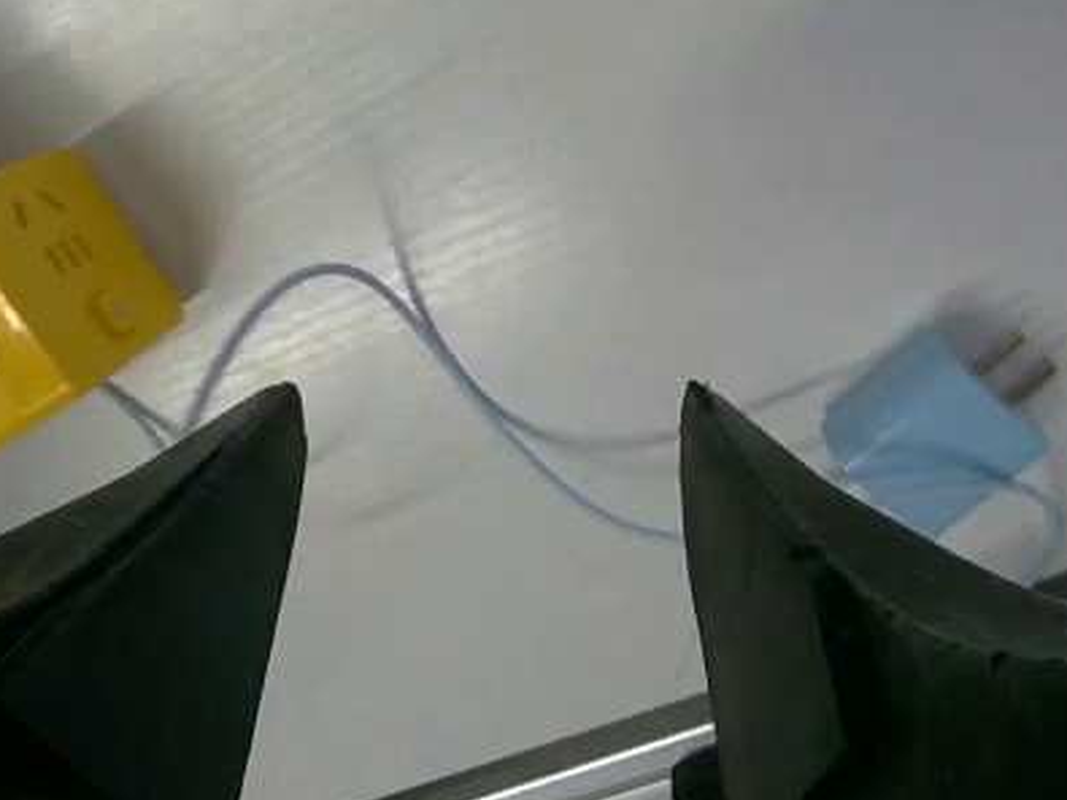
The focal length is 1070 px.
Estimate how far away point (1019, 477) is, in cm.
30.8
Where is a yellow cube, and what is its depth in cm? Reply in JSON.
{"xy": [1, 301], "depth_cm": 24.6}
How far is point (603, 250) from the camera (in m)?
0.292
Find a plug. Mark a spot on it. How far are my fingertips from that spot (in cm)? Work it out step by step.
Where the fingertips would meet: at (485, 416), depth ≈ 14.9 cm
Plug: at (930, 431), depth ≈ 27.5 cm
Ahead = object depth − fingertip depth = 27.5 − 14.9 = 12.6 cm
Right of the fingertips ≈ 11.1 cm
Down from the fingertips ≈ 2.0 cm
Distance = √(ahead² + right² + down²) = √(12.6² + 11.1² + 2.0²) = 16.9 cm
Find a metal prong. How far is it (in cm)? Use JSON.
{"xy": [1027, 385], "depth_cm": 29.4}
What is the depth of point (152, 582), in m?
0.092
